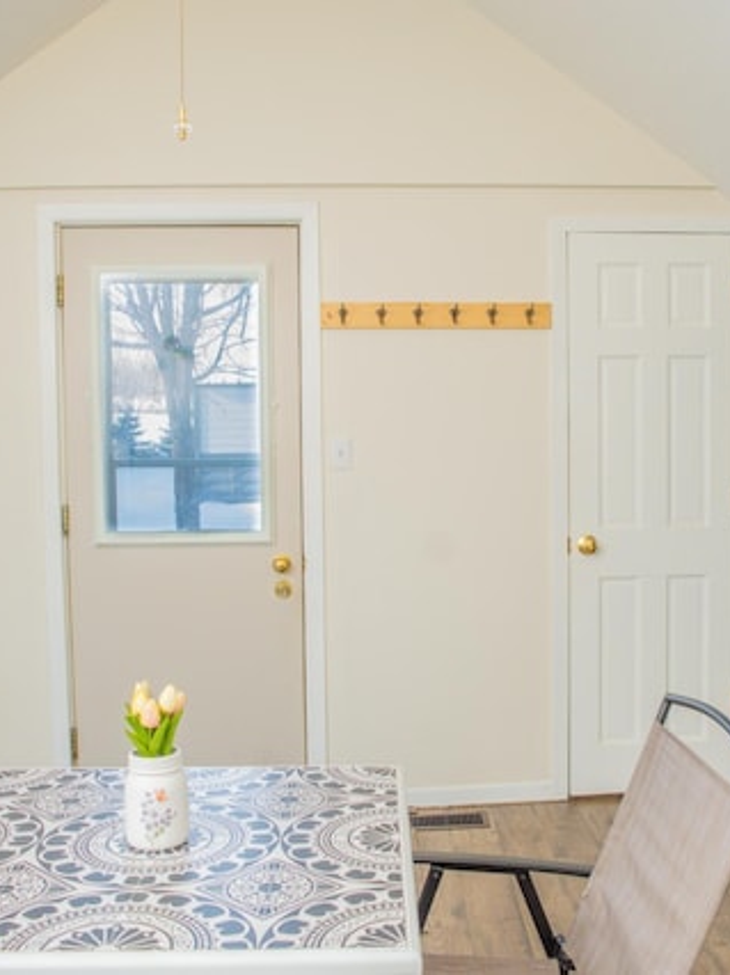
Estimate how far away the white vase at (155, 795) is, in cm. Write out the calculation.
Edges: (154, 756), (158, 853)
Actual size ≈ 16.5 cm
Apparent size = √((158 - 154)² + (853 - 756)²) = 97 px
Focal length ≈ 1000 px
Depth = focal length × actual size / apparent size = 1000 × 16.5 / 97 = 170.1 cm
